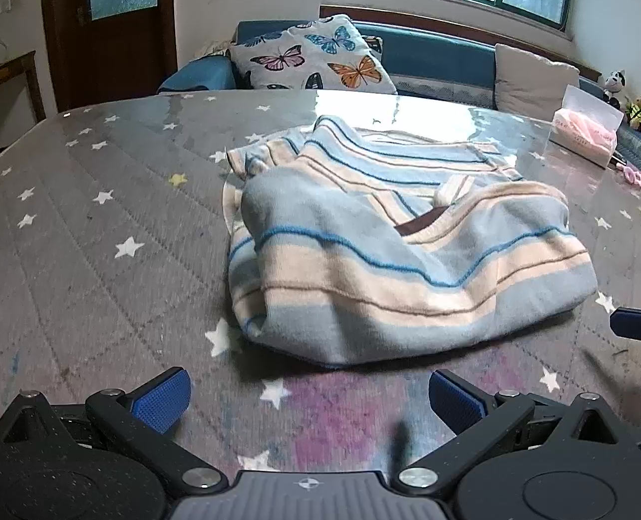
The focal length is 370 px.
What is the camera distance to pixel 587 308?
24.3cm

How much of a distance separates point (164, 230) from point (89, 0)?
250.9 cm

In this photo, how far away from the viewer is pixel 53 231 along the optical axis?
0.285m

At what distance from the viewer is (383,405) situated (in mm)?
182

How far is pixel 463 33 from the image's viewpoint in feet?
6.272

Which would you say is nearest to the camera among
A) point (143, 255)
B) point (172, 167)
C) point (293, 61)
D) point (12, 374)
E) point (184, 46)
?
point (12, 374)

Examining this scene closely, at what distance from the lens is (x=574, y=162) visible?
49.5 centimetres

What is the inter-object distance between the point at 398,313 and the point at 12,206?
0.429 meters

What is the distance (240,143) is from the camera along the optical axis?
16.78 inches

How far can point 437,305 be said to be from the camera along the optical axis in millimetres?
196

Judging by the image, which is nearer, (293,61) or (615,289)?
(615,289)

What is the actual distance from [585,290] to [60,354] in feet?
1.166

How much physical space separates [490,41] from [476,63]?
53.1 centimetres

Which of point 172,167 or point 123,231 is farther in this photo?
point 172,167

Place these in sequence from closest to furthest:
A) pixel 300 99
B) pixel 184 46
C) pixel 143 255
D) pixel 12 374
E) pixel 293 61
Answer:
1. pixel 12 374
2. pixel 143 255
3. pixel 300 99
4. pixel 293 61
5. pixel 184 46

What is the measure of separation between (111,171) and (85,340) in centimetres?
25.3

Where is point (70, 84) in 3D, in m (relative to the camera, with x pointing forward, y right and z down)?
(1.805, -1.585, -1.168)

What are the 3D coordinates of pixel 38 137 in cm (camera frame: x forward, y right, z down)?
(48.6, -48.5, -22.3)

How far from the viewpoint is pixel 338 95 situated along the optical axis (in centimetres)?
61.0

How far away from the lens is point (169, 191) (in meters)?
0.339

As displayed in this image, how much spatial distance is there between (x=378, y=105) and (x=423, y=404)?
0.518 m

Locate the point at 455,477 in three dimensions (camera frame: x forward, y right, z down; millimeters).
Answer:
(60, 27, 42)

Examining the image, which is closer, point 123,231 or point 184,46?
point 123,231
